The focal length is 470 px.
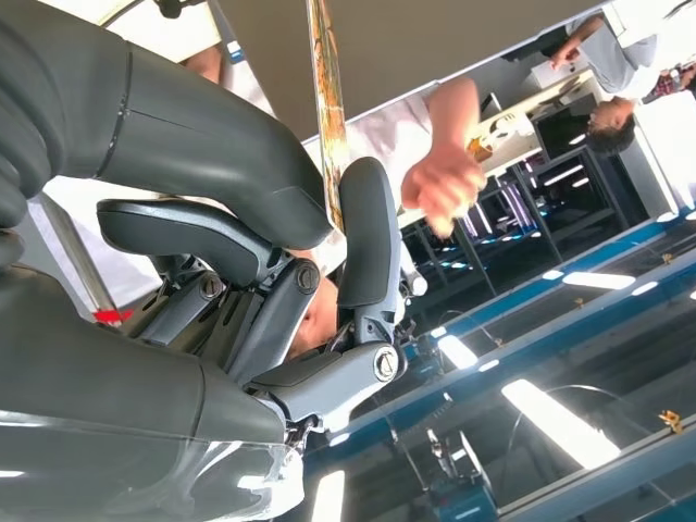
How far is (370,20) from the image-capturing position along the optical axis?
0.40 meters

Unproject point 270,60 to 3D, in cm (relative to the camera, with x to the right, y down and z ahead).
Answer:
(-6.4, -16.6, 38.9)

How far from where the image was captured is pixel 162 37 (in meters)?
0.58

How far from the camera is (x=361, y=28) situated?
394mm

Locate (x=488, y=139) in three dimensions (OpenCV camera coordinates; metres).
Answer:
(0.836, -0.719, 2.786)

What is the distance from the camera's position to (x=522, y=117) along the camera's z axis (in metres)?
2.72

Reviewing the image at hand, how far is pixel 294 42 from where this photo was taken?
392mm

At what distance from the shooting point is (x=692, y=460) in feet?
6.71

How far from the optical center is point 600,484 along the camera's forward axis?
208.9cm

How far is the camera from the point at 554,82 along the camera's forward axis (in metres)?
2.56

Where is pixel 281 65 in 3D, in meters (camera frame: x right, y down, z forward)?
(-0.055, -0.161, 0.388)

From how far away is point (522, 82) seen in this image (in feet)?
8.74
